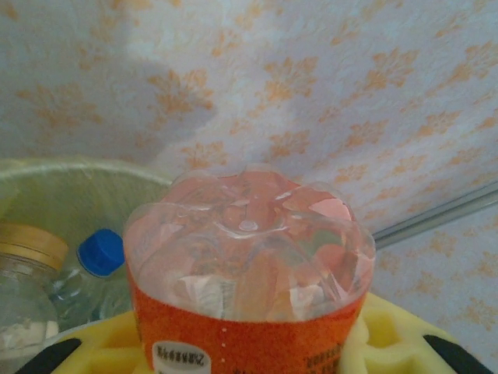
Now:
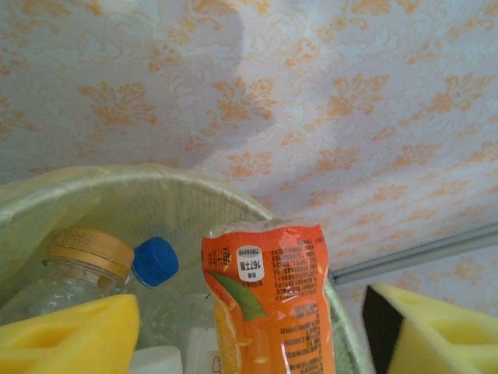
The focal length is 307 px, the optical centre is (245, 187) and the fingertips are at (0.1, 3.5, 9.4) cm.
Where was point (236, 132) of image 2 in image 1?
[182, 125]
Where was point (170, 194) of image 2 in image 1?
[100, 183]
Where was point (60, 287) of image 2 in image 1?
out of view
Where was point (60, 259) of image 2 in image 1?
out of view
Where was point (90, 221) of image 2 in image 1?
[21, 215]
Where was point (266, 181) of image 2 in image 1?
[224, 171]
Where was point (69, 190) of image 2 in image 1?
out of view
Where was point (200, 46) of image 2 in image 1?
[124, 42]
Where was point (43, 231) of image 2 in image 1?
out of view
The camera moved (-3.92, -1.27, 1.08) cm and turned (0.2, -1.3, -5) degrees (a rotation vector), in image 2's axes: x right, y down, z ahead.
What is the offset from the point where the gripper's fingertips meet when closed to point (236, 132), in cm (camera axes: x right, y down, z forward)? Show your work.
In image 1: (182, 125)
Lens distortion: small
Without the rotation = (182, 125) rotated by (-0.2, 1.3, 5) degrees = (195, 121)
Parallax in x = 195 - 236 = -41 px
Pixels from centre = 195 - 245 = -50 px
Depth = (focal length · move right - pixels from centre · move ahead) / parallax = (307 · (-3.92) - (-50) · 1.08) / (-41) = (-1203.44 - (-54)) / (-41) = -1149.44 / (-41) = 28.0 cm
Right of the camera = (x - centre x) · depth / focal length = (236 - 245) · 28.0 / 307 = -0.8 cm
Down from the camera = (y - centre y) · depth / focal length = (132 - 187) · 28.0 / 307 = -5.0 cm
From the fingertips = (right, down, depth) - fingertips = (-0.8, -5.0, 28.0) - (0.1, 3.5, 9.4) = (-0.9, -8.5, 18.6) cm
Between the fingers? no
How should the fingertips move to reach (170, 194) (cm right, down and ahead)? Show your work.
In image 1: (100, 183)
Lens distortion: small
Without the rotation = (100, 183) rotated by (-0.2, 1.3, 5) degrees = (109, 172)
Parallax in x = 109 - 170 = -61 px
Pixels from centre = 109 - 245 = -136 px
Depth = (focal length · move right - pixels from centre · move ahead) / parallax = (307 · (-3.92) - (-136) · 1.08) / (-61) = (-1203.44 - (-146.88)) / (-61) = -1056.56 / (-61) = 17.3 cm
Right of the camera = (x - centre x) · depth / focal length = (170 - 245) · 17.3 / 307 = -4.2 cm
Down from the camera = (y - centre y) · depth / focal length = (194 - 187) · 17.3 / 307 = 0.4 cm
From the fingertips = (right, down, depth) - fingertips = (-4.2, 0.4, 17.3) - (0.1, 3.5, 9.4) = (-4.3, -3.1, 7.9) cm
Between the fingers? no
